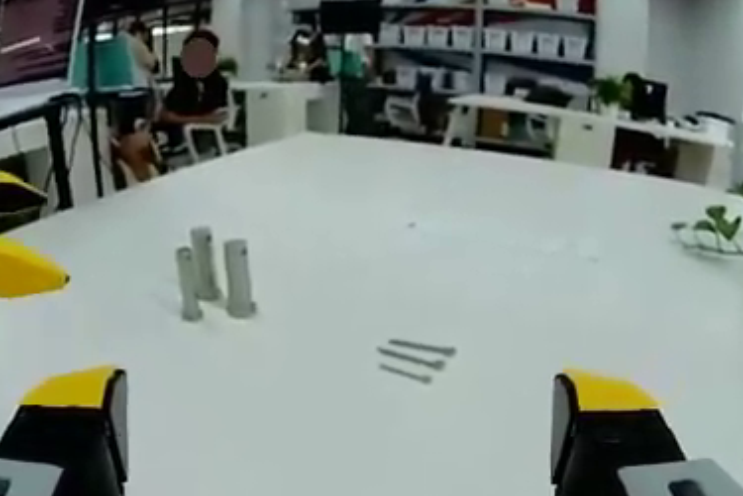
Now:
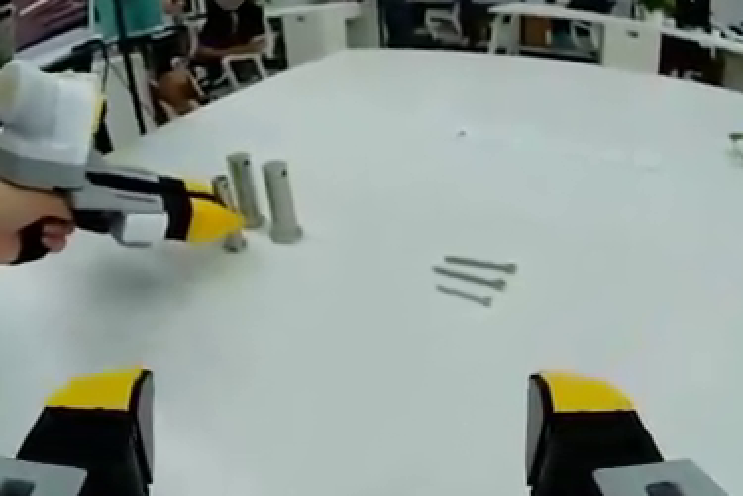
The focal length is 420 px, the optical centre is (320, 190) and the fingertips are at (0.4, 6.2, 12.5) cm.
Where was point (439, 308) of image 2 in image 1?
[381, 385]
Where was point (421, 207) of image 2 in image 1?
[368, 292]
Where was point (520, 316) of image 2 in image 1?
[458, 394]
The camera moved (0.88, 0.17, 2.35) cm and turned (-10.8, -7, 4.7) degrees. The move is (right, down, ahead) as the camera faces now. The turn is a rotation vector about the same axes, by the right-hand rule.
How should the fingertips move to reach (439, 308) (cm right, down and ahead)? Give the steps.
In image 1: (381, 385)
Lens distortion: too large to triangulate
Estimated depth ≈ 24.9 cm
Right of the camera ≈ 7.5 cm
Down from the camera ≈ 7.4 cm
From the fingertips = (right, down, depth) − fingertips = (7.5, 7.4, 24.9) − (0.4, 6.2, 12.5) = (7.1, 1.2, 12.4) cm
Between the fingers? no
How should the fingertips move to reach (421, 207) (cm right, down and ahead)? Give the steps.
In image 1: (368, 292)
Lens distortion: small
Without the rotation = (368, 292) rotated by (10.8, 7, -4.7) degrees = (424, 206)
Disparity in x = 424 − 421 = 3 px, too small to triangulate
Estimated depth ≈ 35.9 cm
Right of the camera ≈ 8.8 cm
Down from the camera ≈ 1.5 cm
From the fingertips = (right, down, depth) − fingertips = (8.8, 1.5, 35.9) − (0.4, 6.2, 12.5) = (8.4, -4.7, 23.4) cm
Between the fingers? no
